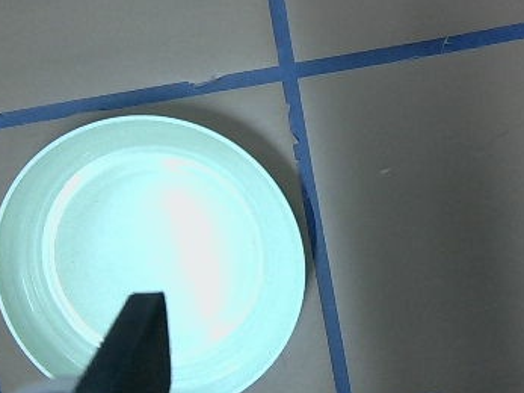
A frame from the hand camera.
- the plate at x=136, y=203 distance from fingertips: 33 centimetres
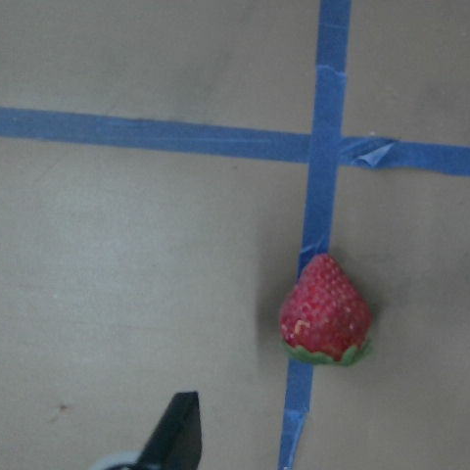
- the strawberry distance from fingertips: 4 centimetres
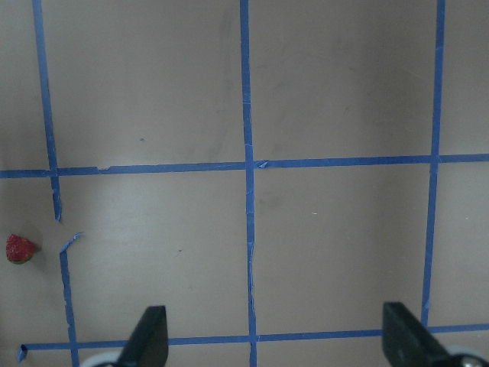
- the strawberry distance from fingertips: 39 centimetres
